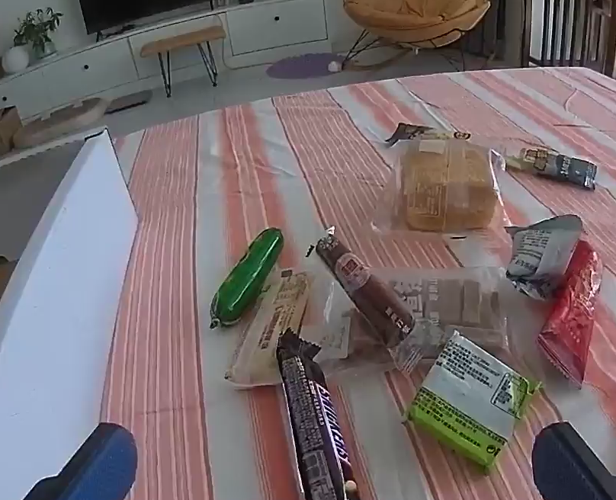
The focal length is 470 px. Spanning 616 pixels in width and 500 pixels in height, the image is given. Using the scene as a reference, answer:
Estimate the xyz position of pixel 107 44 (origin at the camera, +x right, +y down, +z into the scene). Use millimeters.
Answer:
(-1210, -1256, 2459)

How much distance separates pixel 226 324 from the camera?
30.2 centimetres

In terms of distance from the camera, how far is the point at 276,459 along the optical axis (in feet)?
0.744

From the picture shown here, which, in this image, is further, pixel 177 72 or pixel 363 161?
pixel 177 72

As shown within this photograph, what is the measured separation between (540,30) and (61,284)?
2621 millimetres

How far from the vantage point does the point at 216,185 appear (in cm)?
47.0

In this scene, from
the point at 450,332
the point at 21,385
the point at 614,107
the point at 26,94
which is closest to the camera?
the point at 21,385

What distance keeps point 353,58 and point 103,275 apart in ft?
7.693

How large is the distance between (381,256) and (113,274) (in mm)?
206

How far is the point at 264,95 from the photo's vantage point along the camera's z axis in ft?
7.450

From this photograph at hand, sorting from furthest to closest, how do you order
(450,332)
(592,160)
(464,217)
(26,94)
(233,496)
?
(26,94)
(592,160)
(464,217)
(450,332)
(233,496)

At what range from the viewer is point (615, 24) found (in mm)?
1514

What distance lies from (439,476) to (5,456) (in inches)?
7.97

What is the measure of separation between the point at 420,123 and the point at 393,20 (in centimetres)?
163.6

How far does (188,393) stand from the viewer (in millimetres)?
268

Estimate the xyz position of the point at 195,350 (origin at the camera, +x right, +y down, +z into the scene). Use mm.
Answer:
(-74, 65, 296)

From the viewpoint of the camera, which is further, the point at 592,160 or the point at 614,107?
the point at 614,107

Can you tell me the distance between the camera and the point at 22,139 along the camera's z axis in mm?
2387

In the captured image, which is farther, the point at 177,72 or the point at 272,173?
the point at 177,72

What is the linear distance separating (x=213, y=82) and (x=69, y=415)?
258.8 cm

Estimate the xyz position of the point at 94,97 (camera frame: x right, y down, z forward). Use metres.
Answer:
(-1.335, -0.972, 2.610)

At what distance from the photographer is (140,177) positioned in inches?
20.34

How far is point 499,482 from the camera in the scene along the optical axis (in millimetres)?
197
